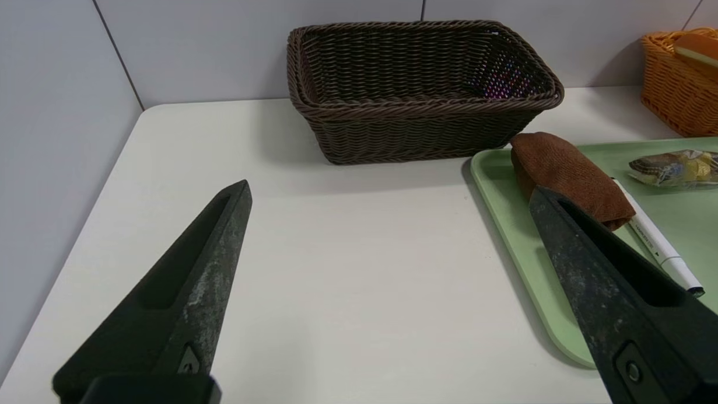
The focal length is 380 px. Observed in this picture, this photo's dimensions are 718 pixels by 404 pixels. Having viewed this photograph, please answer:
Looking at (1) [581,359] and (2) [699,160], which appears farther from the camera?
(2) [699,160]

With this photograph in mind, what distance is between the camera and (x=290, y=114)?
0.540 metres

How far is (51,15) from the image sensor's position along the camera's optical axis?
1.225 feet

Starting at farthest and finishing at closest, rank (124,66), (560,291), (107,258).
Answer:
(124,66), (107,258), (560,291)

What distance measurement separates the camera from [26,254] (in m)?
0.320

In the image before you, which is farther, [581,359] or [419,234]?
[419,234]

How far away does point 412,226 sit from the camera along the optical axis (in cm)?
39.4

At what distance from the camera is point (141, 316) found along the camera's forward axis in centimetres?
7.0

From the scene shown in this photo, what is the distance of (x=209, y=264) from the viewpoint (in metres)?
0.085

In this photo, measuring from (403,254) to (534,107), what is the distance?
0.205m

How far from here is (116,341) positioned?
6.5 centimetres

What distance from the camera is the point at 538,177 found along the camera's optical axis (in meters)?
0.380

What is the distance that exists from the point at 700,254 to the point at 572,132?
0.709 ft

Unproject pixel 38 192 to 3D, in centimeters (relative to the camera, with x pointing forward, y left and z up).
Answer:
(34.0, 29.1, 0.8)

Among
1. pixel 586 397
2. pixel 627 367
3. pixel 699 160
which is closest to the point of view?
pixel 627 367

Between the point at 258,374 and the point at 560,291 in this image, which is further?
the point at 560,291

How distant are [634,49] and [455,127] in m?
0.384

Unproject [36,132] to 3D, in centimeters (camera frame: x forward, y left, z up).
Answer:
(34.2, 29.5, 6.3)

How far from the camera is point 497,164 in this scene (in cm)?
46.0

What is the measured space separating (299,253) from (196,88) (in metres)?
0.328

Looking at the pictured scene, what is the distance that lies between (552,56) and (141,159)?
60.0 cm

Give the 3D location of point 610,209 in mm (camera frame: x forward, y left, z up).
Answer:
(346, -234, -7)

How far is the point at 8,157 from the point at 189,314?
351mm
